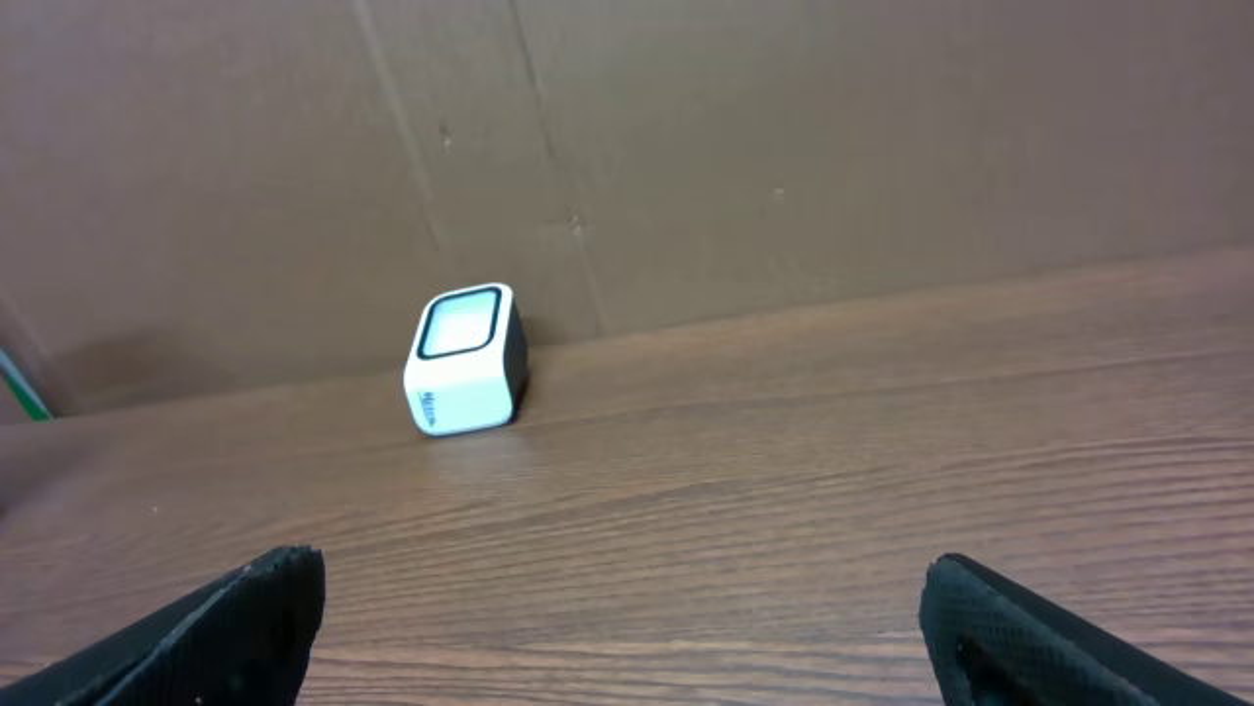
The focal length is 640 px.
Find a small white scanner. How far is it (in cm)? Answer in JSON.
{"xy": [467, 353], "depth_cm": 53.0}
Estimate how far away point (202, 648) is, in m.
0.07
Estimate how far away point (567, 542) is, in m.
0.39
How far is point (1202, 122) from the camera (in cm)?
48.8
